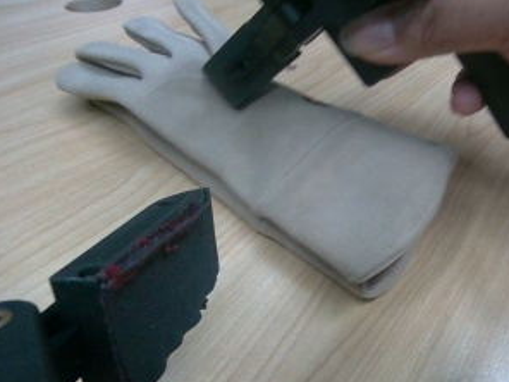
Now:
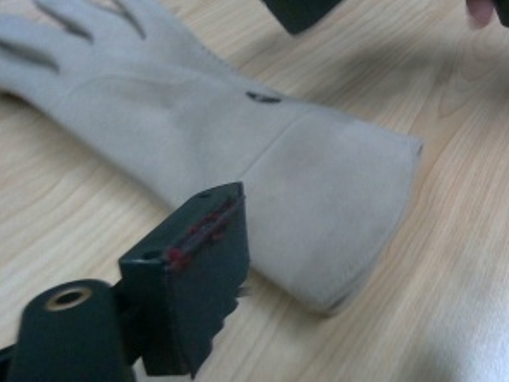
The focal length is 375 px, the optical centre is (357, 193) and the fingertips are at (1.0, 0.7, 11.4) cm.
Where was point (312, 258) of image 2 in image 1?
[355, 236]
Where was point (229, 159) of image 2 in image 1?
[287, 150]
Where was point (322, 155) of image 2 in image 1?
[366, 150]
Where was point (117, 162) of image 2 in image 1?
[190, 153]
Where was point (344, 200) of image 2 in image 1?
[386, 189]
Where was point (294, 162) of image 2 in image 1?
[342, 155]
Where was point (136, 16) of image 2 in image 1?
[208, 40]
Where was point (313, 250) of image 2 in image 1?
[357, 229]
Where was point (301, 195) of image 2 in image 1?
[347, 183]
